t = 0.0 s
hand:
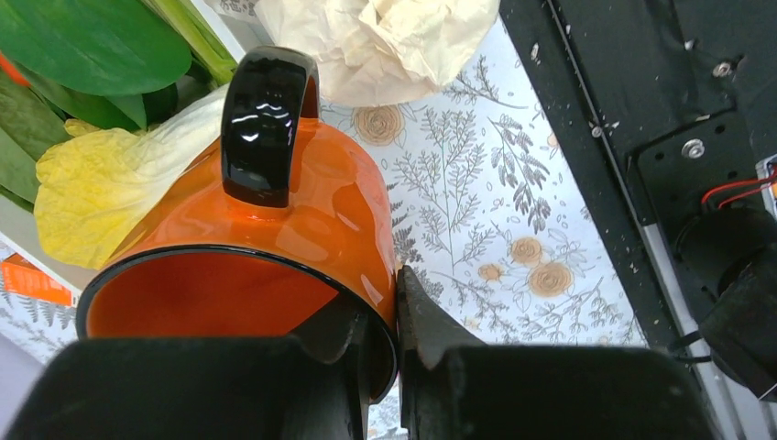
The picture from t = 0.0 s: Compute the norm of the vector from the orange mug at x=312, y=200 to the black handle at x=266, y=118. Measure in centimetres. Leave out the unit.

2.8

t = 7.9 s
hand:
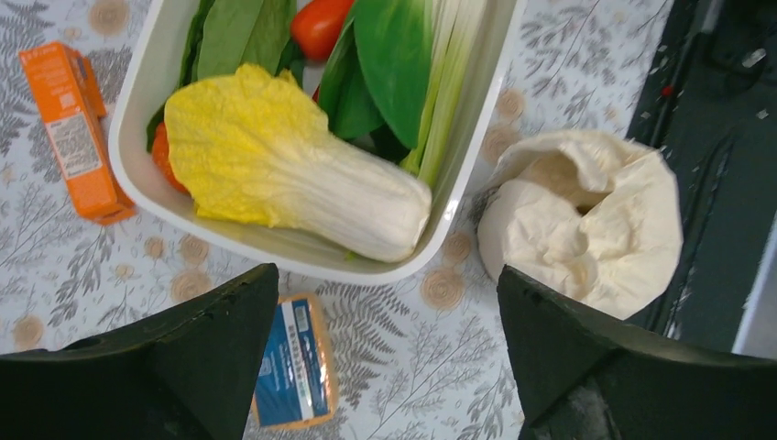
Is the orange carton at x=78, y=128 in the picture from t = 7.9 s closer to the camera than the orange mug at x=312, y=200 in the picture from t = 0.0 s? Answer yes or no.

no

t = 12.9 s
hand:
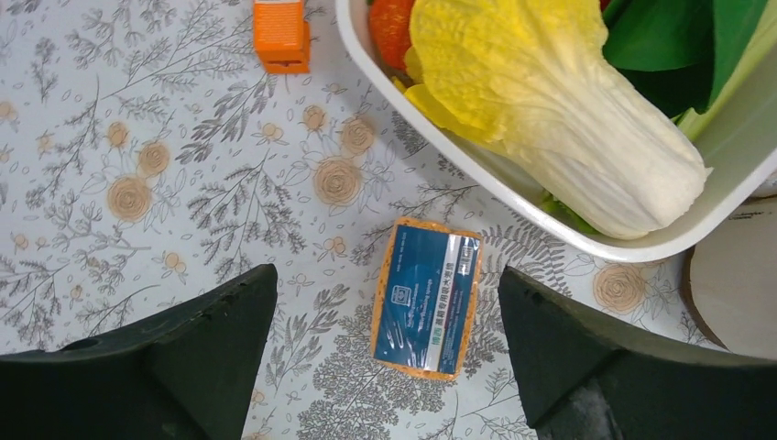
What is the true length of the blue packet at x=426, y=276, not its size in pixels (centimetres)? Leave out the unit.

11.1

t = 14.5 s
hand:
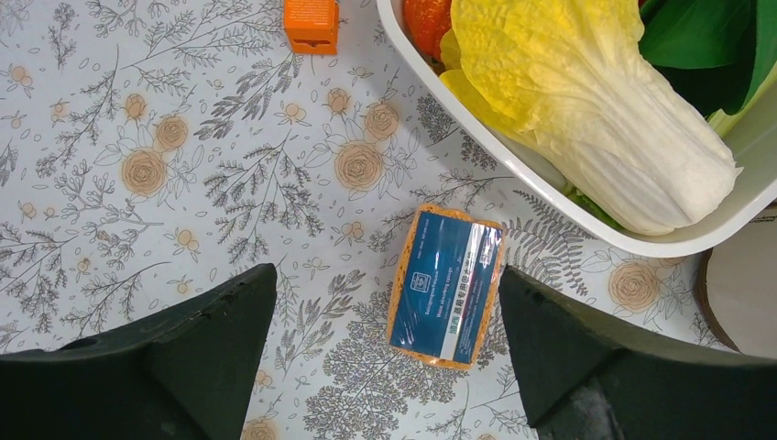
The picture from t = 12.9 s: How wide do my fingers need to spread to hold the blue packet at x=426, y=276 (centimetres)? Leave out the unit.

7.2

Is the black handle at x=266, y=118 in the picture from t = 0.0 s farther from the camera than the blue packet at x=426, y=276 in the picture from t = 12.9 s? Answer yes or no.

no

